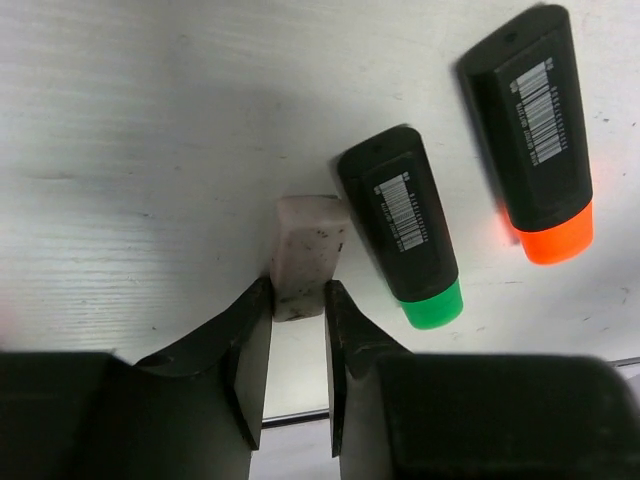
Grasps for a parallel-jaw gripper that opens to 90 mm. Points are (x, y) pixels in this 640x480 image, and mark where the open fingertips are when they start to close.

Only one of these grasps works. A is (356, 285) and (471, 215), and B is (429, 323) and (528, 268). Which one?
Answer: A

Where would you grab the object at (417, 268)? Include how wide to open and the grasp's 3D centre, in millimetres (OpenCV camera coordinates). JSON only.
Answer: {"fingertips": [[349, 279], [476, 202]], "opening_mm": 54, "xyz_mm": [35, 0, 144]}

